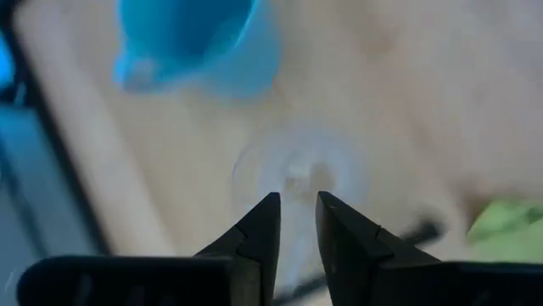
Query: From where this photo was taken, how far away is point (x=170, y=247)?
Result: About 41.3 centimetres.
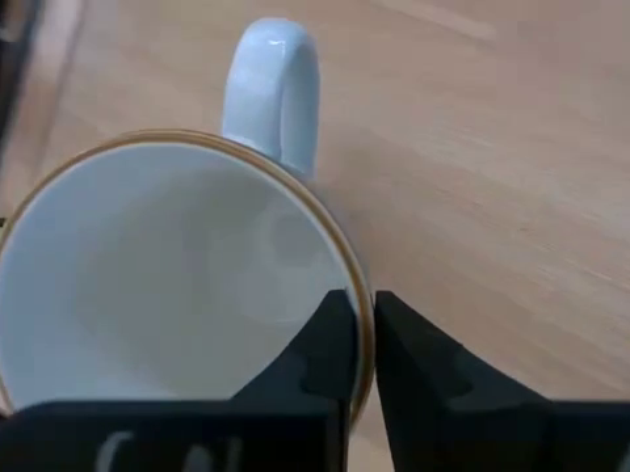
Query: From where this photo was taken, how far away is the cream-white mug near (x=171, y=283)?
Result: About 13.1 centimetres.
